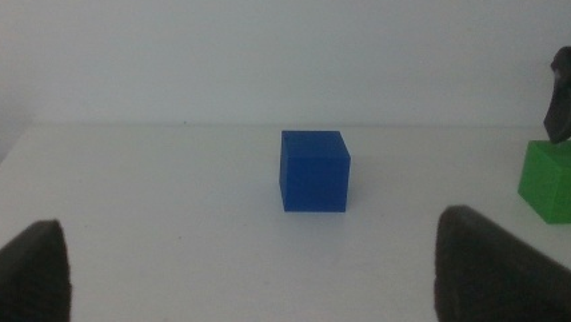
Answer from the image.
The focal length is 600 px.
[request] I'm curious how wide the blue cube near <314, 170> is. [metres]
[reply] roughly 0.054 m
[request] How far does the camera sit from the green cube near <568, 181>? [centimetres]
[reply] roughly 46.8 cm
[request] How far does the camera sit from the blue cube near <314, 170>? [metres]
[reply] roughly 0.483 m
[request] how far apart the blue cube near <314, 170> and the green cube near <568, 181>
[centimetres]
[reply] roughly 19.5 cm
